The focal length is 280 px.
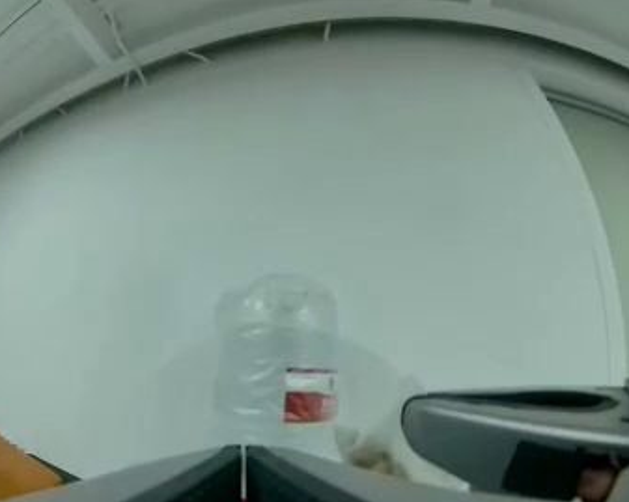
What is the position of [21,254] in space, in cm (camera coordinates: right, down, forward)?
(-152.0, -6.6, 100.7)

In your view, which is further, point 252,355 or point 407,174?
point 407,174

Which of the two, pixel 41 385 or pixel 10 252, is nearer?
pixel 41 385

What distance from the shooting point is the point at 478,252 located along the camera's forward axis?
2.771ft

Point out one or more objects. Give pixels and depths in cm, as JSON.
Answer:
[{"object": "bottle", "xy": [284, 362], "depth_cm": 46.3}]

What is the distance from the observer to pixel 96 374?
0.736 meters

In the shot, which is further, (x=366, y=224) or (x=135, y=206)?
(x=135, y=206)

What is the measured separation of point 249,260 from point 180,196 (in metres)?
0.414

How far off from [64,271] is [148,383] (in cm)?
69.9

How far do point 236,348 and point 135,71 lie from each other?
1.800 meters

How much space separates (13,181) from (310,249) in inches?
83.03

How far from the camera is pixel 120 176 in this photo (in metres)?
1.107

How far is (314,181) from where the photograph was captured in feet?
3.214

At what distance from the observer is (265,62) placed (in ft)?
4.310

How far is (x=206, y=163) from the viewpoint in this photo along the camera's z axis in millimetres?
1067

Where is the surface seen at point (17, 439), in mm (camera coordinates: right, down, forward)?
(-1263, 775, 605)

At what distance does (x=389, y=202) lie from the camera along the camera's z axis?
92.8 centimetres

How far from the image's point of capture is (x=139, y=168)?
43.61 inches
